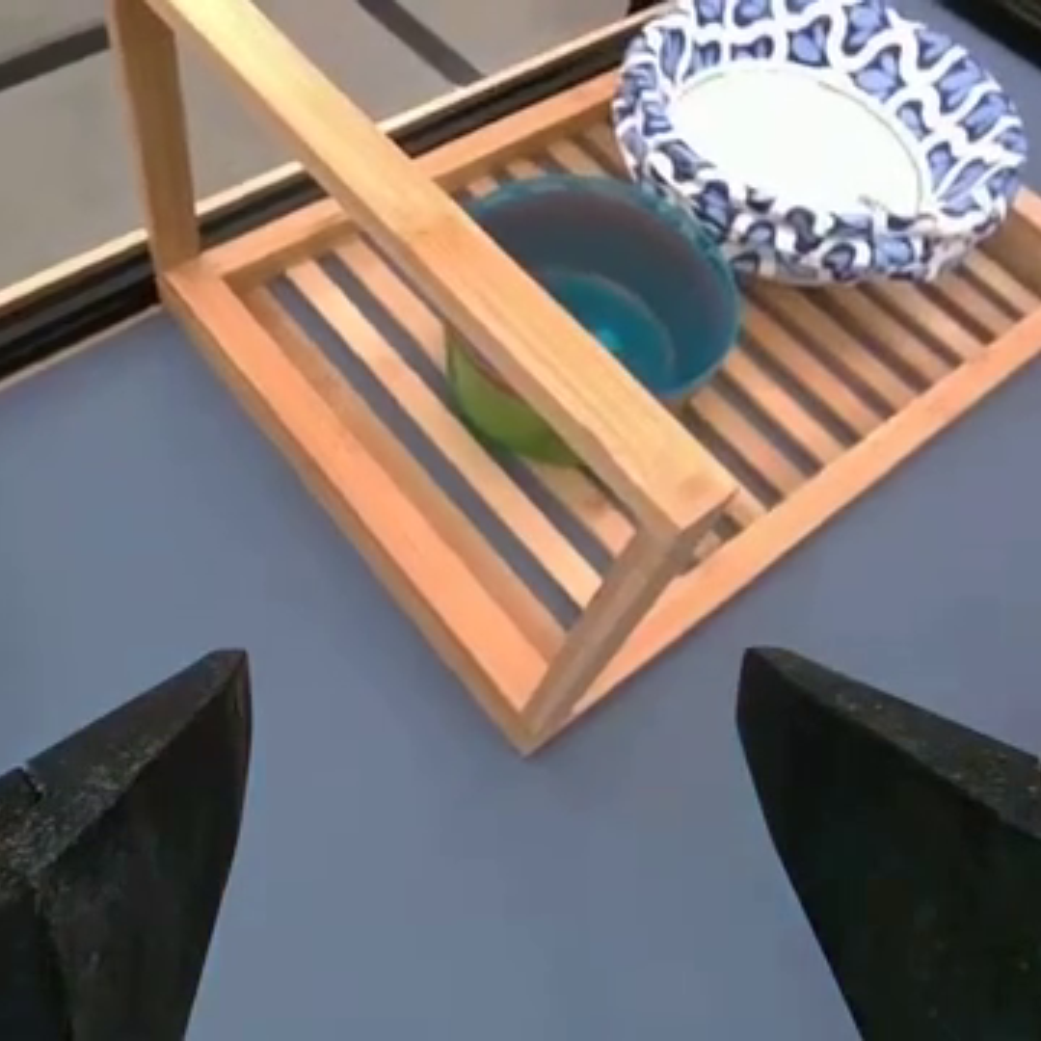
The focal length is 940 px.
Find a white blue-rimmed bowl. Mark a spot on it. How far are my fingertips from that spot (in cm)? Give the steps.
Where the fingertips would meet: pixel (500, 693), depth ≈ 11.0 cm
White blue-rimmed bowl: pixel (819, 125), depth ≈ 48.4 cm
Ahead = object depth − fingertip depth = 48.4 − 11.0 = 37.4 cm
Right of the fingertips ≈ 20.1 cm
Down from the fingertips ≈ -22.9 cm
Straight-line distance = √(ahead² + right² + down²) = √(37.4² + 20.1² + (-22.9)²) = 48.2 cm
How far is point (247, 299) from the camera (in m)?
0.425
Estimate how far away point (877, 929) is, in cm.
8.0
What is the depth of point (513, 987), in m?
0.307
